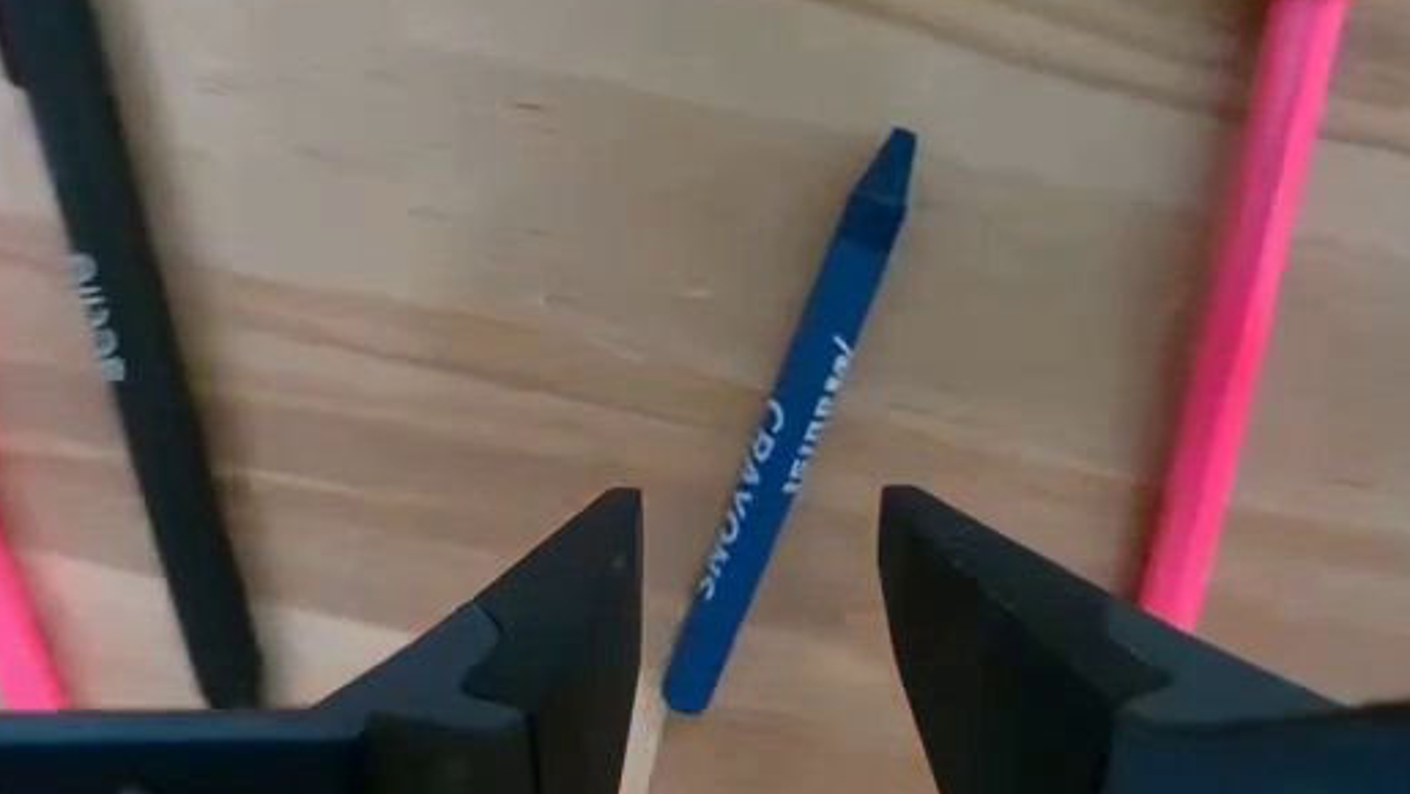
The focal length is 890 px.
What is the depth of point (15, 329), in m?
0.128
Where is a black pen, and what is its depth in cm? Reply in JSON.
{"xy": [91, 288], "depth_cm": 12.0}
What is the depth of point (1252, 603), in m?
0.128
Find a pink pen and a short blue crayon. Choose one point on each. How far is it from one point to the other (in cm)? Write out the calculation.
Pink pen: pixel (1238, 264), depth: about 11.3 cm
Short blue crayon: pixel (795, 442), depth: about 12.2 cm
Gap across the image: about 6.1 cm
Depth gap = 12.2 - 11.3 = 0.9 cm
Distance = sqrt(gap across the image^2 + depth gap^2) = sqrt(6.1^2 + 0.9^2) = 6.2 cm
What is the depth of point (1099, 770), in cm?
6.1
